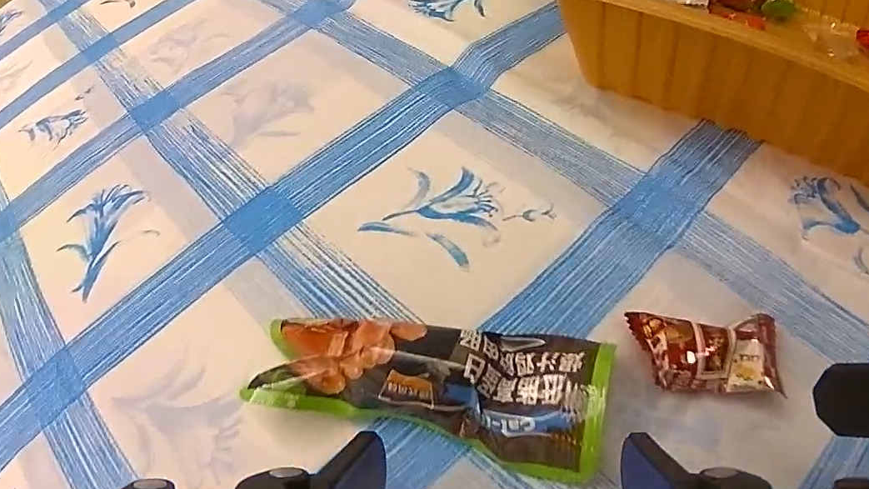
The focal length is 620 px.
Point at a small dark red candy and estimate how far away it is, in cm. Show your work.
Pixel: (689, 354)
Endpoints: (704, 390), (705, 324)
Apparent size = √((705 - 704)² + (390 - 324)²) = 66 px
Real size ≈ 2.1 cm
Depth = focal length × real size / apparent size = 620 × 2.1 / 66 = 19.7 cm
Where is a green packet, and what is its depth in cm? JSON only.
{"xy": [522, 399], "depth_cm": 17.8}
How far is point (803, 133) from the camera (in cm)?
23.9
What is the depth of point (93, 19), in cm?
35.8
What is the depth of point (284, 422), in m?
0.193
